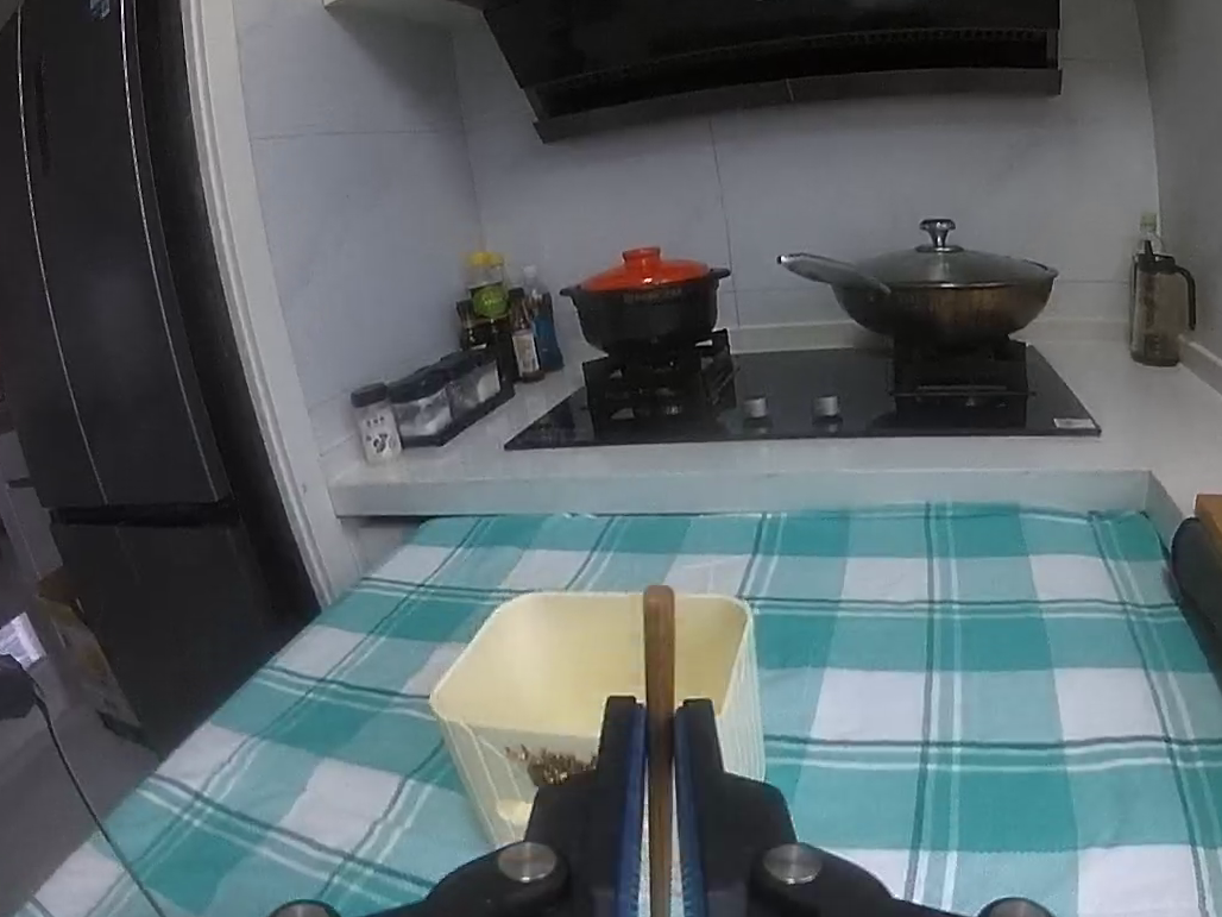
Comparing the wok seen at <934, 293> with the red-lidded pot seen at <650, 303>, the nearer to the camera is the wok.
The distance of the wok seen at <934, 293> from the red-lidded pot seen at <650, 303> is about 14.7 inches.
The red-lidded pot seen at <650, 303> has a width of 7.9 inches.
